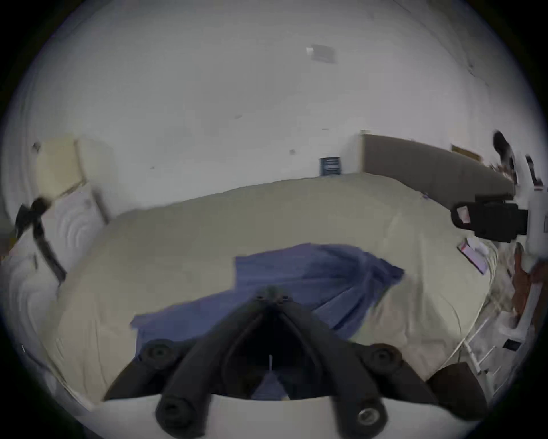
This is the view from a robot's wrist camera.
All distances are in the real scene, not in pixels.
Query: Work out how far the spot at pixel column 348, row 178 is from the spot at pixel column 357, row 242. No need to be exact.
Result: 651 mm
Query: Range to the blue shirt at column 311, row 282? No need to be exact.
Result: 335 mm
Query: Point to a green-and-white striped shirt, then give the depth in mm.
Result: I don't see the green-and-white striped shirt anywhere in the frame.
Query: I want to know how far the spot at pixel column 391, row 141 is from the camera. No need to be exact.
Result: 743 mm
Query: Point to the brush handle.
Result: The camera can't see the brush handle from here.
